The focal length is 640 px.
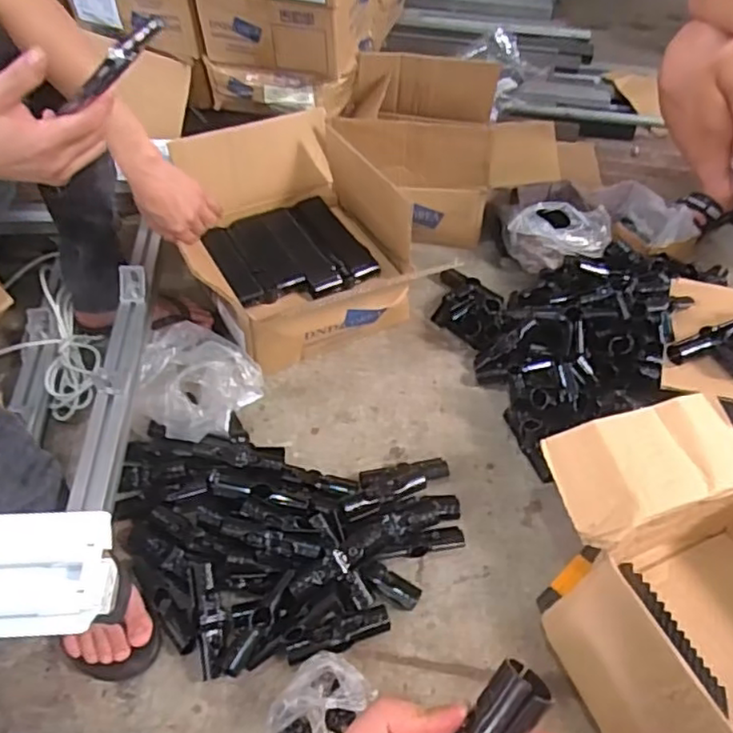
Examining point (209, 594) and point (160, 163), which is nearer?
point (209, 594)

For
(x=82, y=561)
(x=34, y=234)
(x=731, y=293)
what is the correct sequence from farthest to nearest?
(x=34, y=234)
(x=731, y=293)
(x=82, y=561)

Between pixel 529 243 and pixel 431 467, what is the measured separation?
0.562 metres

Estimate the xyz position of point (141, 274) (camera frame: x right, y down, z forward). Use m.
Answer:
(-0.349, -0.142, 0.992)

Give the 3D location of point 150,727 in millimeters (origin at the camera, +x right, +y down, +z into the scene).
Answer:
(-245, 410, 726)

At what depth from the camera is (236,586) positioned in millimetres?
807

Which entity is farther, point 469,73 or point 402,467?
point 469,73

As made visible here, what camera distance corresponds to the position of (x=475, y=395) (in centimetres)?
107.5

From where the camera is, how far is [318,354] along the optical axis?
111.6 centimetres

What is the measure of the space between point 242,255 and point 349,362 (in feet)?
0.930

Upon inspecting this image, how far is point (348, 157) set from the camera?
45.48 inches

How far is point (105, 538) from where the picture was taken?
0.669 m

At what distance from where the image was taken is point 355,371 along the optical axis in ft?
3.591

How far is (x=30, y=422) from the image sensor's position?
0.963 metres

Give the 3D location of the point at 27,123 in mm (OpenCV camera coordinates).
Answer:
(-307, -220, 579)

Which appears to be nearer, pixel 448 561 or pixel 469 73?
pixel 448 561

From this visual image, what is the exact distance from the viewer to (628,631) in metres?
0.705

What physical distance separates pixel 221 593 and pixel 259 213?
2.376 ft

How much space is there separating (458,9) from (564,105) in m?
1.096

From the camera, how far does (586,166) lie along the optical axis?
163.9 centimetres

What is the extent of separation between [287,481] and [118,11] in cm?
109.7

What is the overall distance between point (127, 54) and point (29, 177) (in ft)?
0.533

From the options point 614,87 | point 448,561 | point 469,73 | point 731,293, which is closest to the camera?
point 448,561
